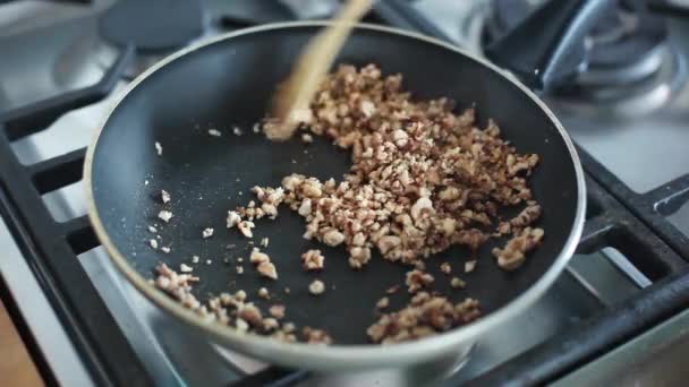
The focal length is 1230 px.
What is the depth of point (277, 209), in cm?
67.5
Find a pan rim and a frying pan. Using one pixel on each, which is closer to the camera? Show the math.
Pan rim: at (359, 350), depth ≈ 53.4 cm
Frying pan: at (254, 161), depth ≈ 70.5 cm
Depths: 53.4 < 70.5
Closer: pan rim
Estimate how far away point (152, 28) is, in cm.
78.7
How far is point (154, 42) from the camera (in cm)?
77.6
